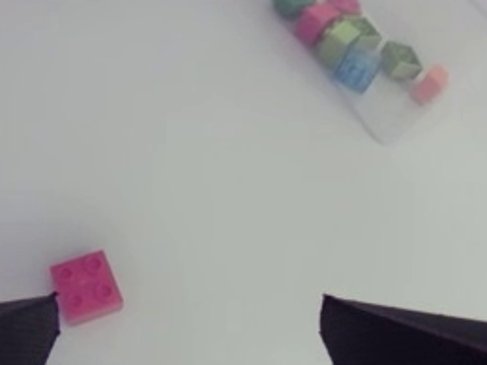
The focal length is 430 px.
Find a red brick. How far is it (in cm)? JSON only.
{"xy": [87, 287], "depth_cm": 21.5}
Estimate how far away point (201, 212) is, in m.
0.27
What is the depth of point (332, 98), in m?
0.34
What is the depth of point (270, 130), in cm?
31.0
